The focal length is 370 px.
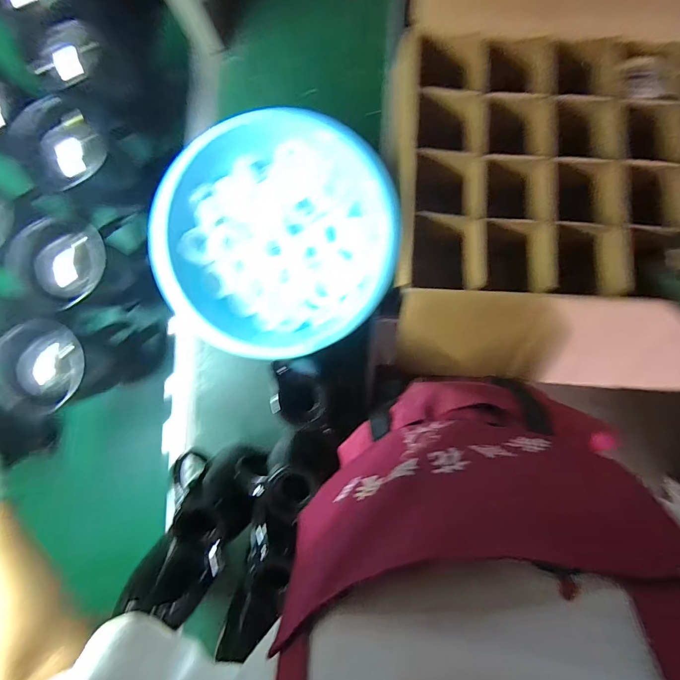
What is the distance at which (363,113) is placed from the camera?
67.6 cm

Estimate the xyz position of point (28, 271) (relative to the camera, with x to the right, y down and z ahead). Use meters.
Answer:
(-0.471, -0.104, 0.555)

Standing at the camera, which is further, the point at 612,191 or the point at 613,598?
the point at 612,191

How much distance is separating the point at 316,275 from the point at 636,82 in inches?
24.99

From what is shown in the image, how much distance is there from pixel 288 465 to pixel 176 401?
0.32m

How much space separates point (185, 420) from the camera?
723 mm

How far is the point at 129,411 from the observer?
746mm

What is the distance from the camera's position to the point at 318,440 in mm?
523

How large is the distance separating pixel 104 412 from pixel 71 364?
209mm

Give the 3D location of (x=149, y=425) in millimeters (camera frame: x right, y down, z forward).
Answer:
(-402, 180, 775)

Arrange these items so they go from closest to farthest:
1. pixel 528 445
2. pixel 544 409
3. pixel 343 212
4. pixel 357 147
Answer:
1. pixel 528 445
2. pixel 544 409
3. pixel 357 147
4. pixel 343 212

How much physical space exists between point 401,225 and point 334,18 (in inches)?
22.01

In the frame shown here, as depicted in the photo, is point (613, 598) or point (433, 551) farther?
point (433, 551)

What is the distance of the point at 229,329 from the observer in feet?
2.08

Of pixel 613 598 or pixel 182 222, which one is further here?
pixel 182 222

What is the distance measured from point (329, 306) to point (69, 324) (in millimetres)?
431

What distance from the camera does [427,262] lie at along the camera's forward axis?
83.6 cm

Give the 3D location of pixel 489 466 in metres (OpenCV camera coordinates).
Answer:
(0.108, 0.092, 0.266)

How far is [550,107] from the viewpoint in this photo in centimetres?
57.0

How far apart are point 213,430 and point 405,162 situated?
58.8 cm

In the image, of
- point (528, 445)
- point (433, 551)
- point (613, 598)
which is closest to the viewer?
point (613, 598)

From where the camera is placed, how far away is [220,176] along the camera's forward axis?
0.60 m

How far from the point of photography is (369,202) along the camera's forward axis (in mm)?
622
